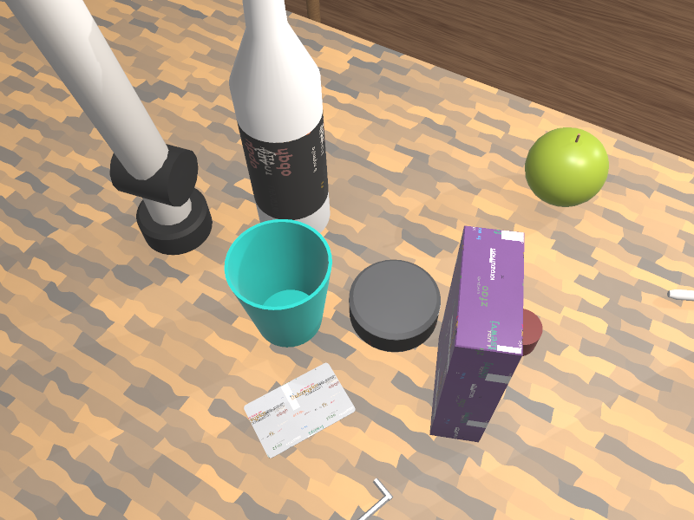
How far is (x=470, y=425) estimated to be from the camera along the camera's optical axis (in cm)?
51.6

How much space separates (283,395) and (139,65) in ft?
1.619

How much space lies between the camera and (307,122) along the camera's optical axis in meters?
0.535

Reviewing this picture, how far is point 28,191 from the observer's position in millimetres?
710

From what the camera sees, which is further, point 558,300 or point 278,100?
point 558,300

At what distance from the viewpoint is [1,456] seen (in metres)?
0.551

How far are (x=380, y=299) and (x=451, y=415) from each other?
5.13 inches

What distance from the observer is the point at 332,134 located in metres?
0.748

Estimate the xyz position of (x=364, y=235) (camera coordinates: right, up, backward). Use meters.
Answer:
(0.019, 0.026, -0.669)

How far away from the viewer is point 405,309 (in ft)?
1.905

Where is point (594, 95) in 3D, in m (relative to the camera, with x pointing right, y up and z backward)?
(0.651, 0.432, -1.680)

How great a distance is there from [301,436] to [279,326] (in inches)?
3.87

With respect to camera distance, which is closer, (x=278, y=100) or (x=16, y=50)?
(x=278, y=100)

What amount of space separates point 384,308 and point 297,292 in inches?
3.80

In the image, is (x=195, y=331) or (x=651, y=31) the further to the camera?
(x=651, y=31)

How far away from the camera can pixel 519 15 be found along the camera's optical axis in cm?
186.8

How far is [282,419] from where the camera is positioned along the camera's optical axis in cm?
56.2
